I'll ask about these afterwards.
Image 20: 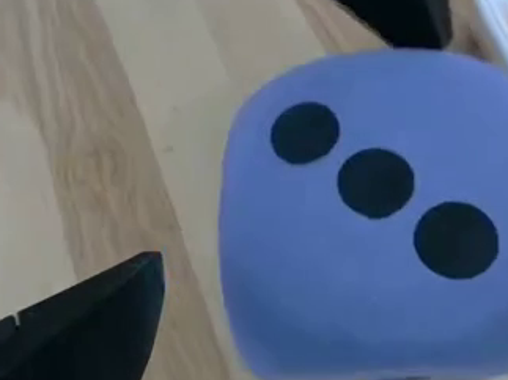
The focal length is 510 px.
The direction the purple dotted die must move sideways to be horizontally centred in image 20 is left.
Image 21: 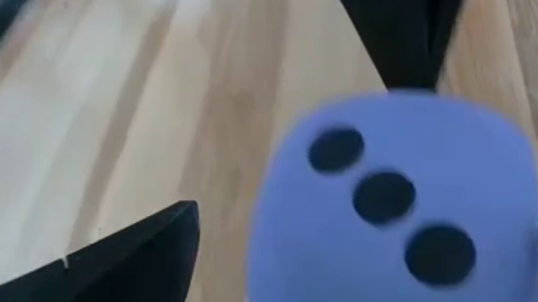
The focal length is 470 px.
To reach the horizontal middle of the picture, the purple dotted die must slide left.
